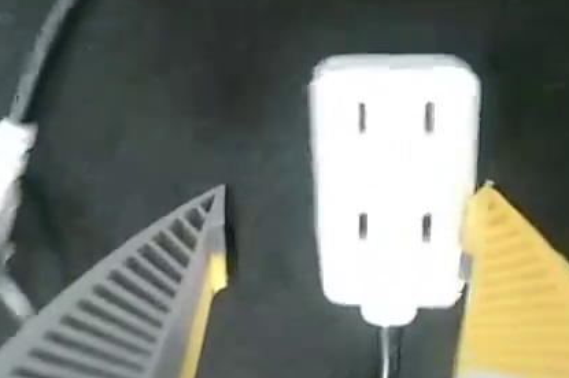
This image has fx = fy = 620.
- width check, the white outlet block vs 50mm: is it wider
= nope
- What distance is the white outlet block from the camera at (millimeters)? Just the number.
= 118
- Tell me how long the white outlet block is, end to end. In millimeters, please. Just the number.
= 55
